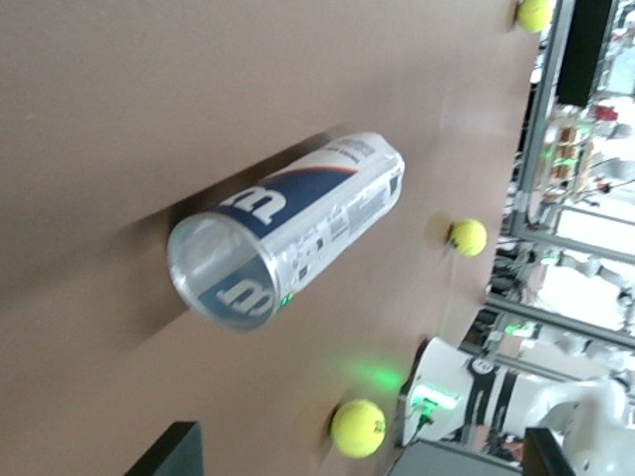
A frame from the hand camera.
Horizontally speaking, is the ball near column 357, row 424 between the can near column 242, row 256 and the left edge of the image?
no
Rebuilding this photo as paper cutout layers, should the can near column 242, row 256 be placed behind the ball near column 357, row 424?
no
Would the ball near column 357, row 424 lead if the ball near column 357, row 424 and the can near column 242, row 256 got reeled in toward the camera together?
no
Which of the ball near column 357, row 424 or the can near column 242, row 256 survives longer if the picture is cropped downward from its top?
the ball
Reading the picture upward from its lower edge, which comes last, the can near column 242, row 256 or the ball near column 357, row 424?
the can
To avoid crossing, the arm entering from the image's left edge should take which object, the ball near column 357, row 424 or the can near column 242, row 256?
the can
